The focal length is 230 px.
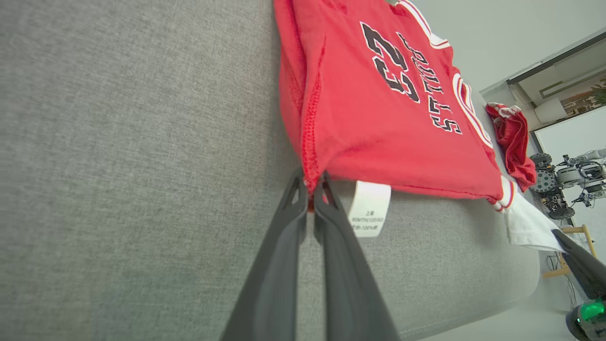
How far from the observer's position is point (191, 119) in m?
0.13

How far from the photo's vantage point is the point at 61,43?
0.340 feet

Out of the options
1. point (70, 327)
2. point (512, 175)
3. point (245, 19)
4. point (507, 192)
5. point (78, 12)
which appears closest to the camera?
point (70, 327)

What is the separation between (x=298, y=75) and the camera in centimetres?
15.6

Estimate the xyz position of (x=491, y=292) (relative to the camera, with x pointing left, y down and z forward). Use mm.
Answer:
(-242, 173, 282)

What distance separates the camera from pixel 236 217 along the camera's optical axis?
0.13 meters

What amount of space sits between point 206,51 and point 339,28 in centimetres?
13.6

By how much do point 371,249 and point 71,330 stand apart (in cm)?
17.7

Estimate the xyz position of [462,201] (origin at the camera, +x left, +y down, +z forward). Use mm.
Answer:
(-198, 53, 280)

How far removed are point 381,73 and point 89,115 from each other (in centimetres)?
24.4

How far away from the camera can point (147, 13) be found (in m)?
0.13

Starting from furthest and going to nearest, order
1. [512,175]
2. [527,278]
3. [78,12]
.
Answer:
1. [512,175]
2. [527,278]
3. [78,12]

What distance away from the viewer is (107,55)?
11.4cm

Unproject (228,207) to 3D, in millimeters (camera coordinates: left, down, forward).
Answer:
(42, 27, 131)

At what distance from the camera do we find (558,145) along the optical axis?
2995 millimetres

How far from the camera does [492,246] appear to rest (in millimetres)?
309

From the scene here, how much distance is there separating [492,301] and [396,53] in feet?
1.12

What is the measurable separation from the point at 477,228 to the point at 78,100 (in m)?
0.40

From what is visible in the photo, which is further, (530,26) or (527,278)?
(530,26)

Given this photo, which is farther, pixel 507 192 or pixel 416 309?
pixel 507 192

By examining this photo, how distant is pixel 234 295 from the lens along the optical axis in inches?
4.88

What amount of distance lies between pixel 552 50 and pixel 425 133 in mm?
1041
